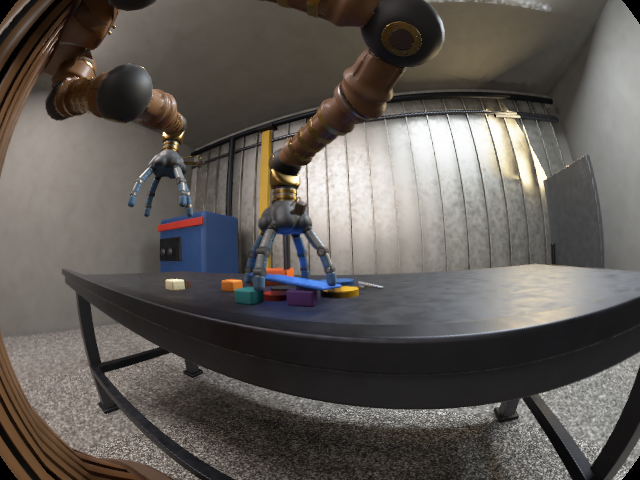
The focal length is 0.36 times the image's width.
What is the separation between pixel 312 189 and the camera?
2841 mm

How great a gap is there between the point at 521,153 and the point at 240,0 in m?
3.38

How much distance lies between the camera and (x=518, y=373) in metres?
0.13

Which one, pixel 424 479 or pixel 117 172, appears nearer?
pixel 424 479

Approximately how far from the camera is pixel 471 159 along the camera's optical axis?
2172mm

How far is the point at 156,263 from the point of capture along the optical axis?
10.335ft

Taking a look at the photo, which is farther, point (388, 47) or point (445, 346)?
point (388, 47)

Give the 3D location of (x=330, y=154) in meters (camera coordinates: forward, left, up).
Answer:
(2.783, -0.132, 1.072)

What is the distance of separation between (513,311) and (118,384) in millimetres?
2174

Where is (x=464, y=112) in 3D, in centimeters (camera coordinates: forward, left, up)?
(214.0, -174.8, 154.3)

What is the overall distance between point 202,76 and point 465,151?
3267 mm

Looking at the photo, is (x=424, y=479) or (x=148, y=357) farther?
(x=148, y=357)

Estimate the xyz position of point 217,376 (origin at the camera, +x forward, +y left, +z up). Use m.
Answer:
(1.507, 0.816, -1.086)

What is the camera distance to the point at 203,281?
928mm

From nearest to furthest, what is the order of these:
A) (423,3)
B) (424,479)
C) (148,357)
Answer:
1. (423,3)
2. (424,479)
3. (148,357)

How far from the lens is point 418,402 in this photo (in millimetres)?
161

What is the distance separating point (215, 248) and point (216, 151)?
2.00 meters

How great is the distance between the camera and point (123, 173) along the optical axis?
2544 millimetres

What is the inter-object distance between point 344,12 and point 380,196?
8.114 ft

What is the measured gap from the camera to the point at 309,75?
7.731 ft

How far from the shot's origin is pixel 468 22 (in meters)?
1.22

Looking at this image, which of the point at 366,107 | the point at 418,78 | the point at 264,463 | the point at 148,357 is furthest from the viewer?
the point at 418,78

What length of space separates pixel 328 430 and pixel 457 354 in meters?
1.24
